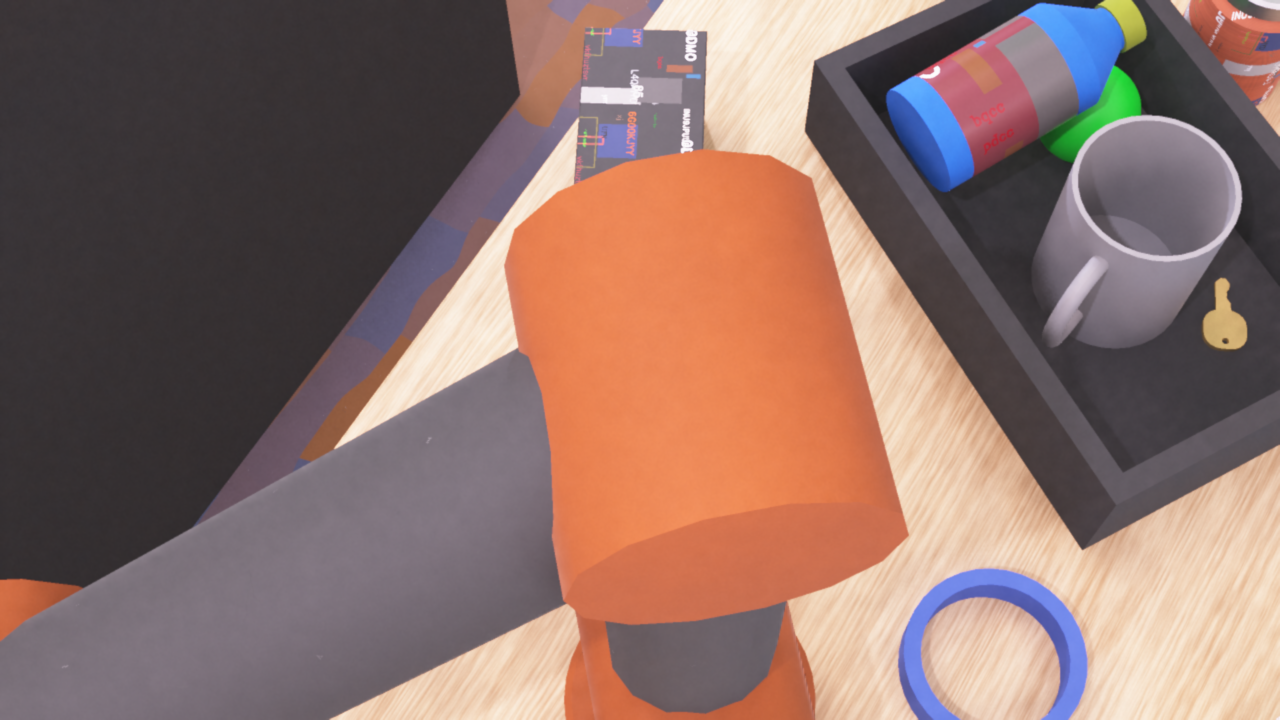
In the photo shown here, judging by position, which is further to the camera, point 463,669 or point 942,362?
point 942,362

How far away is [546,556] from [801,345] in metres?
0.09

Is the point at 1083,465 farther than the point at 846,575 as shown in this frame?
Yes

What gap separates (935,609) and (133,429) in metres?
0.76

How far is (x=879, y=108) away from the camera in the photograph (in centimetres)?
99.7

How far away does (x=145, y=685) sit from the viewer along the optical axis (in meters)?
0.50

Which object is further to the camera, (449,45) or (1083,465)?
(449,45)

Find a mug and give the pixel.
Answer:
(1143, 210)

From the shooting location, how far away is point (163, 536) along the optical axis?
4.937 ft

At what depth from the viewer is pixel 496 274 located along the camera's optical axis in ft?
3.17

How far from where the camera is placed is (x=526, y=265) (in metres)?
0.47

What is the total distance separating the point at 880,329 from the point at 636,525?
55.2 cm

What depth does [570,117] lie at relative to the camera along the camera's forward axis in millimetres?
1727

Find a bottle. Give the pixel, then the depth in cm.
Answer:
(1010, 87), 88.2 cm

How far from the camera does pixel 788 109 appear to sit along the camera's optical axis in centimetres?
101.0

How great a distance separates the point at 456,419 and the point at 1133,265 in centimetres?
49.2

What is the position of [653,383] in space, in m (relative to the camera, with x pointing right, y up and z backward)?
(0.003, -0.006, -0.427)

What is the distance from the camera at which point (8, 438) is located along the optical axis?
119.9 centimetres

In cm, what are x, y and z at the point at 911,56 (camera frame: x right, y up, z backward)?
(15.8, 17.6, -96.0)
